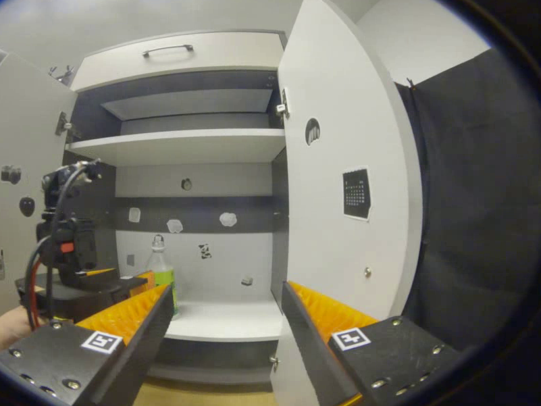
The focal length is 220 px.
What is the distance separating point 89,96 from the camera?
1.044ft

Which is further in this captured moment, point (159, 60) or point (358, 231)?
point (159, 60)

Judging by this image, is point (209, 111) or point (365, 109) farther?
point (209, 111)

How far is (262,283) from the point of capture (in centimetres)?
65.6

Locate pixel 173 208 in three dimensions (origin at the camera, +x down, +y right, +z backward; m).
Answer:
(0.020, -0.294, -0.610)

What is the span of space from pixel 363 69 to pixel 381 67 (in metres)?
0.016

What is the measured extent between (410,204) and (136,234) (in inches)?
27.63

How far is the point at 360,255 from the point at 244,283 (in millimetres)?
565

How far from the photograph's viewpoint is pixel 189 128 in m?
0.596

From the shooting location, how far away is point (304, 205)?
0.295m

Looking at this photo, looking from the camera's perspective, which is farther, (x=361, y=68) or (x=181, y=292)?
(x=181, y=292)

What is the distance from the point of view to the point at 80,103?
0.989 feet

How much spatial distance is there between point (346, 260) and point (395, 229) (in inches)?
2.83

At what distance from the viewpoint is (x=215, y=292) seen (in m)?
0.628

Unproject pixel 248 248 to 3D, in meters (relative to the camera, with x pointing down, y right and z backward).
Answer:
(0.161, -0.065, -0.651)

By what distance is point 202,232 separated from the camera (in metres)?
0.627

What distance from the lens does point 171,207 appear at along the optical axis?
0.608 m
